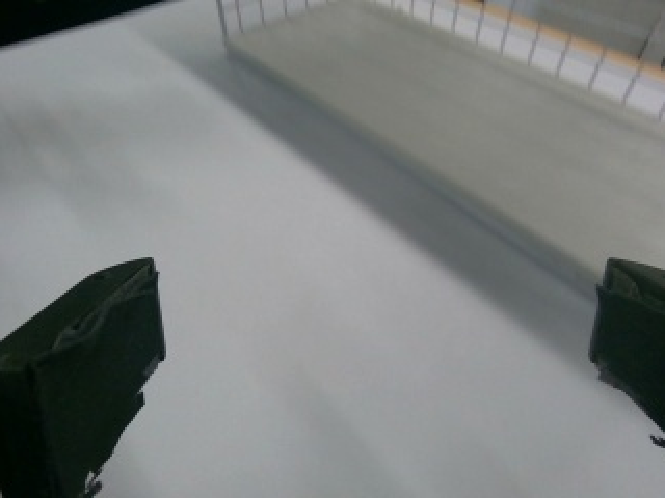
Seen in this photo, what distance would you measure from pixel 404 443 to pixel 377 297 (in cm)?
7.2

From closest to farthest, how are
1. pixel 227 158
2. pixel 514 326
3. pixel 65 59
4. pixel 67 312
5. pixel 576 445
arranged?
pixel 67 312
pixel 576 445
pixel 514 326
pixel 227 158
pixel 65 59

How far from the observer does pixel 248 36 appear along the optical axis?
0.389m

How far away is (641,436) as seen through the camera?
0.181 meters

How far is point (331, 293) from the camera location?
233 millimetres

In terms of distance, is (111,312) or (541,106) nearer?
(111,312)

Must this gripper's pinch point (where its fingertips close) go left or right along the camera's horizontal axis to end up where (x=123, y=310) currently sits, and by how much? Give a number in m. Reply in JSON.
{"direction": "left", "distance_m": 0.044}

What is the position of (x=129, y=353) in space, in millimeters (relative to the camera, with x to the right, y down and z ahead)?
(-34, 18, 76)

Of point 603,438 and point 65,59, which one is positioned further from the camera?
point 65,59

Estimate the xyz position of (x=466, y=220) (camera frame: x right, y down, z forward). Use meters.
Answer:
(0.078, -0.016, 0.261)

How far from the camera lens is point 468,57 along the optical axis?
0.358 m

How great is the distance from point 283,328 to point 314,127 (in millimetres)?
164

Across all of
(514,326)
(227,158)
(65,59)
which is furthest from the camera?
(65,59)

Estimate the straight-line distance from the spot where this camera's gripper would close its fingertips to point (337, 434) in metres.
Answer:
0.104

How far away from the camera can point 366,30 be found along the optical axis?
39.2cm

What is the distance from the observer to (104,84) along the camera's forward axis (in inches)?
14.67

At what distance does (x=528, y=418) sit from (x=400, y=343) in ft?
0.204

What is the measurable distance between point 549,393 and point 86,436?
0.186 metres

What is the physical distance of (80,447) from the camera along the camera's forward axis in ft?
0.211

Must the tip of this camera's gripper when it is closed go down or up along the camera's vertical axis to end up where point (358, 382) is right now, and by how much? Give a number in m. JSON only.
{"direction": "down", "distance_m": 0.053}

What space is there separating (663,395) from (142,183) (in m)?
0.290

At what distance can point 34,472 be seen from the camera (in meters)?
0.059

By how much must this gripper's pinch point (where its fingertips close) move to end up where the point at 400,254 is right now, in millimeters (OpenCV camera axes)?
(27, -4, 135)

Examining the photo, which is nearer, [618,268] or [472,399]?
[618,268]

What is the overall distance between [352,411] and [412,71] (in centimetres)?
26.3

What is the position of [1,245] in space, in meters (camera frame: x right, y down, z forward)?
(-0.192, -0.002, 0.261)

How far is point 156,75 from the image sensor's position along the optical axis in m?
0.379
